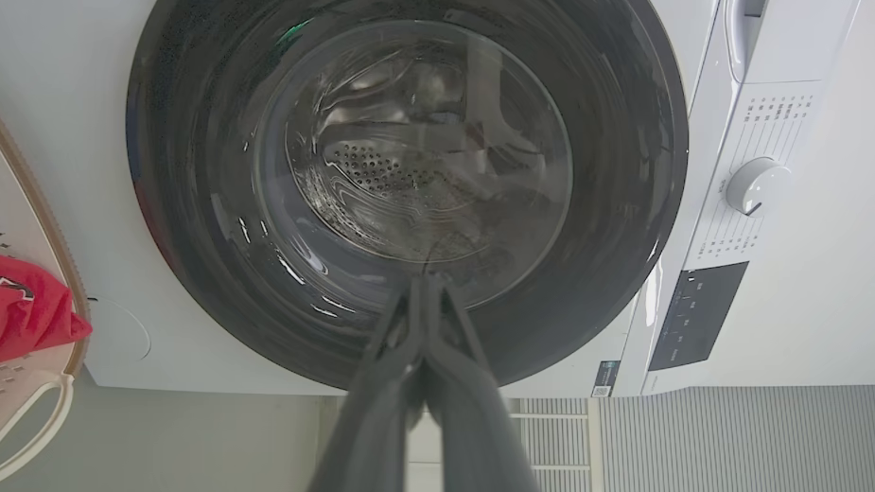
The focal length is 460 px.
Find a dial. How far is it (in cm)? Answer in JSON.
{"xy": [760, 186], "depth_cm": 43.4}
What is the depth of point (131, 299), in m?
0.541
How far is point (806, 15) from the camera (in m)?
0.370
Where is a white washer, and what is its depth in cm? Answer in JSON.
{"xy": [24, 2], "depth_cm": 37.4}
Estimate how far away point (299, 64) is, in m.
0.402
